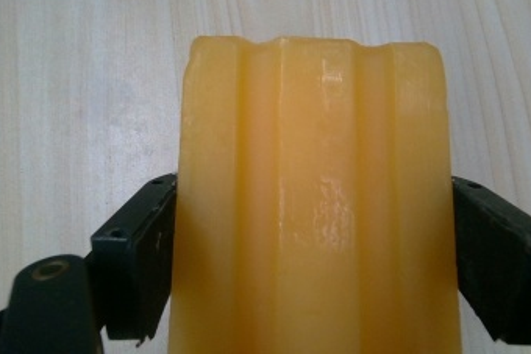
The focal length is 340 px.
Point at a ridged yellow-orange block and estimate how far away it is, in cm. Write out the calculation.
Location: (314, 265)
Endpoints: (178, 195), (450, 195)
Span in the image = 450 − 178 = 272 px
Real span ≈ 6.5 cm
Depth = focal length × real span / span in the image = 340 × 6.5 / 272 = 8.1 cm
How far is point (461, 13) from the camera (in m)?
0.19
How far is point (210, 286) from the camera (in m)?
0.08
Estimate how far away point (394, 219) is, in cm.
7.8
